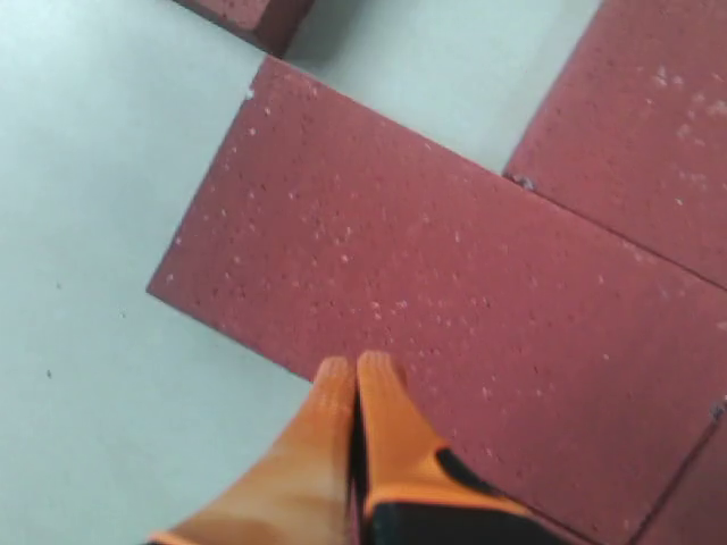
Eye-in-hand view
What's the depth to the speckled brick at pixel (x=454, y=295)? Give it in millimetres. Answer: 238 mm
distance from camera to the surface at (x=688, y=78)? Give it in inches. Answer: 8.7 in
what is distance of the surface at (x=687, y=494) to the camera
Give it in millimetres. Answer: 234 mm
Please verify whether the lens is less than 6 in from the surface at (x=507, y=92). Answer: No
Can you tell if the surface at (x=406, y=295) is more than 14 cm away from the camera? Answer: Yes
